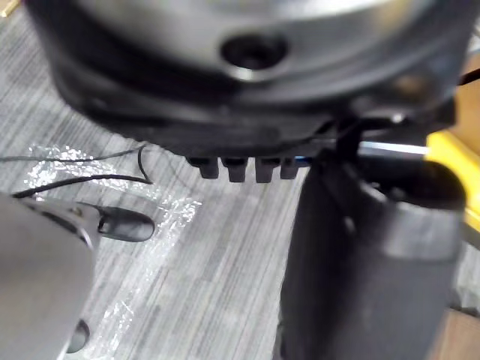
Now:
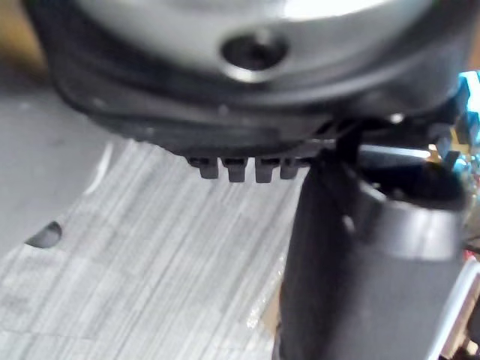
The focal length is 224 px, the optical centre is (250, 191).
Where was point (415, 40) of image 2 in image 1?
on the gripper
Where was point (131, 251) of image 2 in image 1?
out of view
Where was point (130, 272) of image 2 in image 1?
out of view
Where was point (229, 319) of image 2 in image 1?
out of view
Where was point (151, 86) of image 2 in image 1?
on the gripper
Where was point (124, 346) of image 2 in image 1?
out of view
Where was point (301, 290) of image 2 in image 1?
on the gripper
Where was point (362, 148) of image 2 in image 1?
moved
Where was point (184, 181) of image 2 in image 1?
hidden
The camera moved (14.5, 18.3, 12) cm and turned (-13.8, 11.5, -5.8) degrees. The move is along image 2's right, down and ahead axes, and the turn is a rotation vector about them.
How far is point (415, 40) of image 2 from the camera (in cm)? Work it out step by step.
In image 1: it moves with the camera, so can't triangulate
Depth ≈ 3.6 cm
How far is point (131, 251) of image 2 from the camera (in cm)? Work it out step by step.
In image 1: out of view, so can't triangulate
Depth ≈ 65.5 cm
